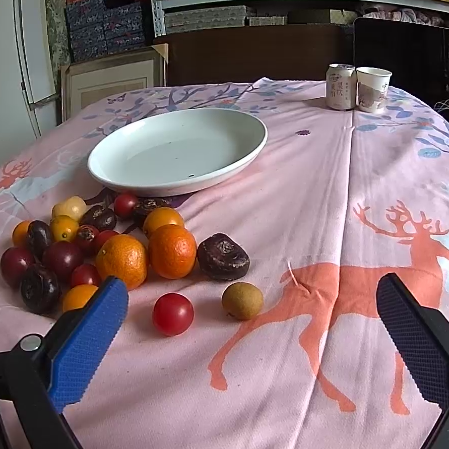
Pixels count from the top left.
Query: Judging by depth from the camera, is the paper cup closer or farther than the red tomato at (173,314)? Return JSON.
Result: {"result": "farther"}
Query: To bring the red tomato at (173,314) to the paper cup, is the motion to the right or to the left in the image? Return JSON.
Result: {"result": "right"}
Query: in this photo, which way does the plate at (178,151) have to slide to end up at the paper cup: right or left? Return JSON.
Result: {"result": "right"}
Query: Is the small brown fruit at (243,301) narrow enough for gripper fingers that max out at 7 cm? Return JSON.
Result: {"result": true}
